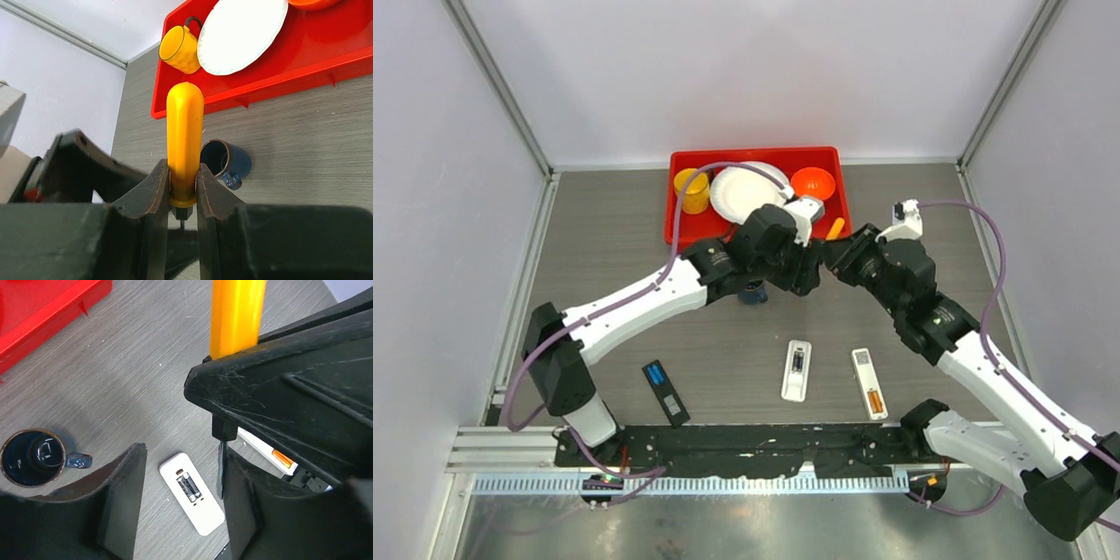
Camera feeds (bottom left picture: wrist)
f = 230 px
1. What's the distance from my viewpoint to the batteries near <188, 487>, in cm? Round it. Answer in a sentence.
The camera is 35 cm from the batteries near <188, 487>.
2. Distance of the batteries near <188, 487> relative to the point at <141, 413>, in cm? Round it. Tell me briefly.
About 13 cm apart.
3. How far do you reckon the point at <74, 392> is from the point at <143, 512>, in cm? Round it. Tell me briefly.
Roughly 20 cm in a straight line.
